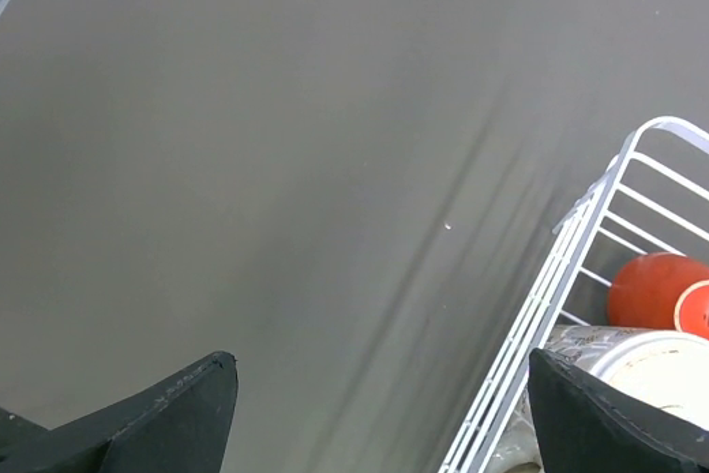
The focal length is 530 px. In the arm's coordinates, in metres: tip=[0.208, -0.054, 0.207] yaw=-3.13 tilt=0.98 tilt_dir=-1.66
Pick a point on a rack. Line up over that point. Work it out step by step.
Rack: pixel (576, 307)
Where the gripper would land: (338, 355)
Offset right in the image ≈ 0.158 m
Offset up in the image ≈ 0.031 m
Image right, in the arm's axes = (cos(yaw), sin(yaw)) = (cos(-3.13), sin(-3.13)) = (-1.000, -0.012)
Image up, in the arm's axes = (-sin(yaw), cos(yaw)) = (0.012, -1.000)
Move = offset right · image right + offset up · image up = 0.158 · (-1.000, -0.012) + 0.031 · (0.012, -1.000) = (-0.158, -0.033) m
Target = tip + move = (0.208, -0.054) + (-0.158, -0.033) = (0.050, -0.087) m
Distance to move = √((-0.158)² + (-0.033)²) = 0.161 m
Lined up before moving (within 0.02 m)? 0.161 ≥ 0.02, so no
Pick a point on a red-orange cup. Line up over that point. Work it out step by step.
Red-orange cup: pixel (670, 292)
Where the gripper would land: (338, 355)
Offset right in the image ≈ 0.178 m
Offset up in the image ≈ 0.034 m
Image right, in the arm's axes = (cos(yaw), sin(yaw)) = (cos(-3.13), sin(-3.13)) = (-1.000, -0.012)
Image up, in the arm's axes = (-sin(yaw), cos(yaw)) = (0.012, -1.000)
Move = offset right · image right + offset up · image up = 0.178 · (-1.000, -0.012) + 0.034 · (0.012, -1.000) = (-0.178, -0.036) m
Target = tip + move = (0.208, -0.054) + (-0.178, -0.036) = (0.030, -0.090) m
Distance to move = √((-0.178)² + (-0.036)²) = 0.182 m
Lined up before moving (within 0.02 m)? 0.182 ≥ 0.02, so no
